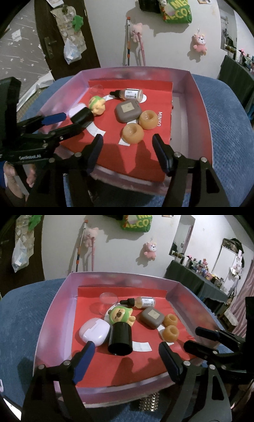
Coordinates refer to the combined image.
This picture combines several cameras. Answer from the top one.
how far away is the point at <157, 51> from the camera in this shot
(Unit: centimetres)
The camera is separated from the point at <157, 51> by 101 centimetres.
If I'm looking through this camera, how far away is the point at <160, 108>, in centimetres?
The point at <160, 108> has a depth from the camera of 20 centimetres.
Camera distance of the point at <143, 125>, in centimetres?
In camera coordinates, the point at <143, 125> has a depth of 16 centimetres.
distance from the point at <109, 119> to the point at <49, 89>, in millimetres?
The estimated distance from the point at <49, 89> to the point at <109, 119> is 489 millimetres.
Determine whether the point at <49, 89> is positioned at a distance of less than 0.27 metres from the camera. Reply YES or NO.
NO
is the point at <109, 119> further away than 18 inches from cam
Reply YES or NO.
NO
